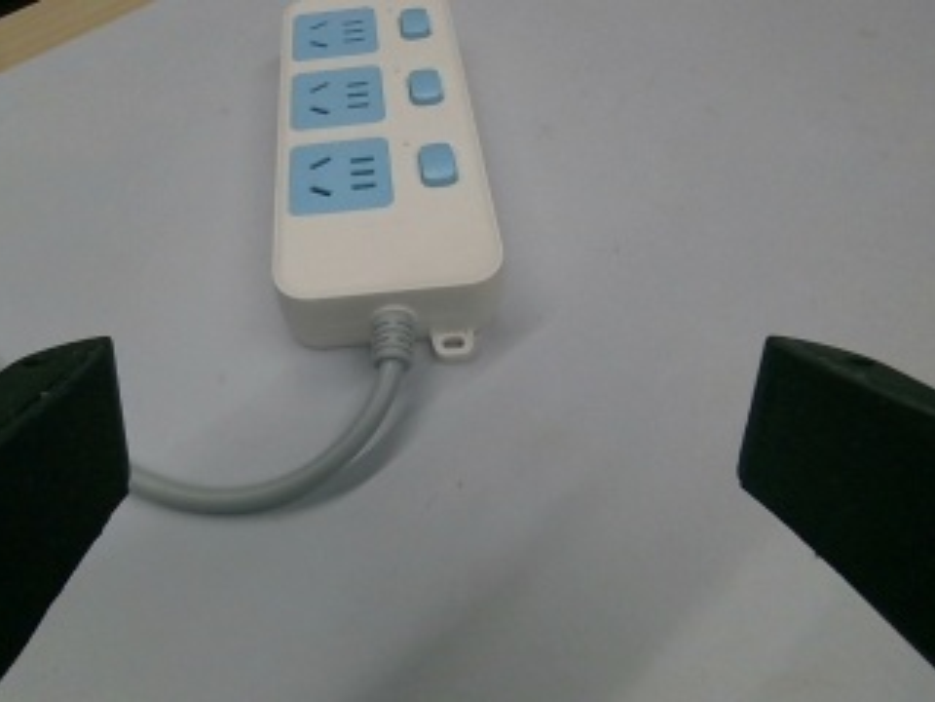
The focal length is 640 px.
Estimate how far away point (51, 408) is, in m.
0.074
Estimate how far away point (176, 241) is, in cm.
24.3
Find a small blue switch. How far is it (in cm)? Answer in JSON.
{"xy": [425, 92], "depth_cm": 22.9}
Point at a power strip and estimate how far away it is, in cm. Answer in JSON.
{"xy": [387, 241], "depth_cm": 19.6}
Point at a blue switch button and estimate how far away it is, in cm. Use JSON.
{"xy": [439, 168], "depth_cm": 20.8}
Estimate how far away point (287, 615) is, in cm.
16.7
